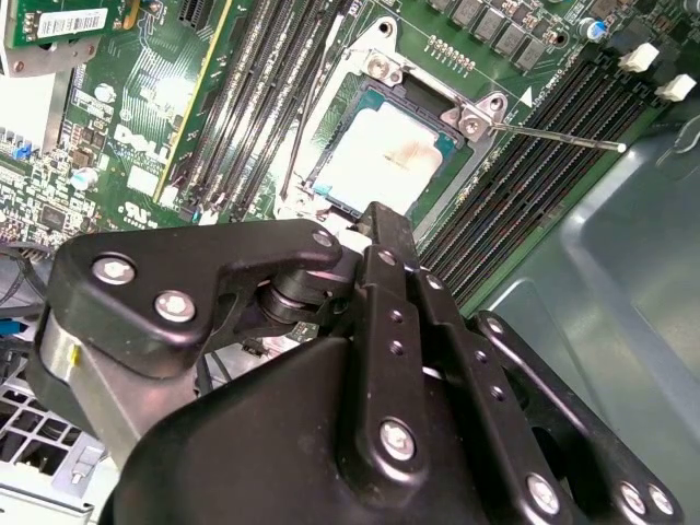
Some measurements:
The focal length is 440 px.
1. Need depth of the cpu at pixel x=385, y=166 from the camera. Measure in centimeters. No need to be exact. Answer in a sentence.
The depth at the cpu at pixel x=385, y=166 is 19cm.
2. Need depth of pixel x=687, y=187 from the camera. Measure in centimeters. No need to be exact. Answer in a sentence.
The depth at pixel x=687, y=187 is 16cm.
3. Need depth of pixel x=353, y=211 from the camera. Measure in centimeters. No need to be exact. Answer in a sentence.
The depth at pixel x=353, y=211 is 21cm.
